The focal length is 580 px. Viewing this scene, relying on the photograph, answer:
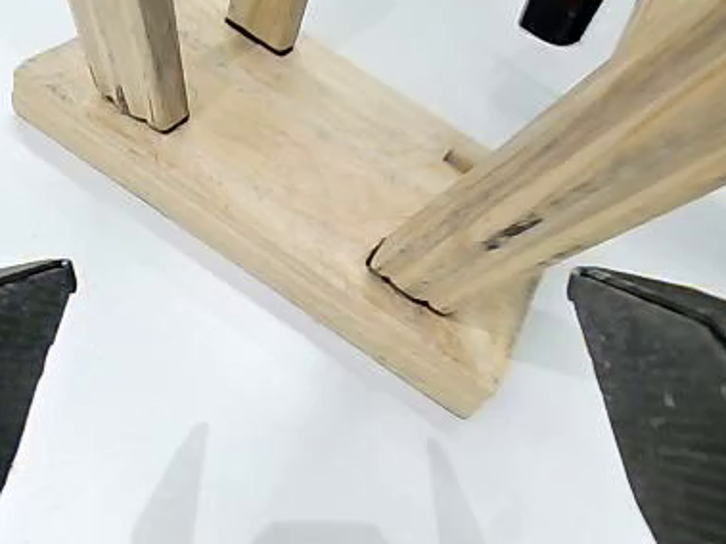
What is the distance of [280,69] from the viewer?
298 mm

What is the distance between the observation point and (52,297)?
94mm

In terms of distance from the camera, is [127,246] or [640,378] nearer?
[640,378]

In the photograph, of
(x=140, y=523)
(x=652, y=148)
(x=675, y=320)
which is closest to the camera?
(x=675, y=320)

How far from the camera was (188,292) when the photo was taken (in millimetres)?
234

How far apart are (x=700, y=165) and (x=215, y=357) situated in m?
0.17

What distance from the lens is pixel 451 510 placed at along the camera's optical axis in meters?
0.22

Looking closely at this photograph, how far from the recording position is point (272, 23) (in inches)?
11.45

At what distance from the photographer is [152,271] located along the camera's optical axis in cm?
23.4

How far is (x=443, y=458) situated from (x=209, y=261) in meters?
0.12

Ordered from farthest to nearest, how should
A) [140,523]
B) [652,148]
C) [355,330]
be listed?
[355,330]
[140,523]
[652,148]

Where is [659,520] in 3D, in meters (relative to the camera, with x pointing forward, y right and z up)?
(0.078, 0.038, -0.032)

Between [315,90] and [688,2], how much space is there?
0.665 ft

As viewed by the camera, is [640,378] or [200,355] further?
[200,355]

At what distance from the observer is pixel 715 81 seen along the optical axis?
0.396 feet

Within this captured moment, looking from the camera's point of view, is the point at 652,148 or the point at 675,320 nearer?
the point at 675,320

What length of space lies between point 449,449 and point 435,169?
0.445ft

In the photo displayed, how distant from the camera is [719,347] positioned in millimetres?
67

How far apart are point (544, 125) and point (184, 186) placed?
0.14 meters

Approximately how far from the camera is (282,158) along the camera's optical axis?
0.856 feet

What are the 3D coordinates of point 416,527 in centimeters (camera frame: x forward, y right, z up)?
(21.4, 1.9, -9.2)

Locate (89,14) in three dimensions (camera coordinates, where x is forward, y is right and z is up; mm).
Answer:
(204, -100, 94)

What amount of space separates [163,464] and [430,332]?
0.11m
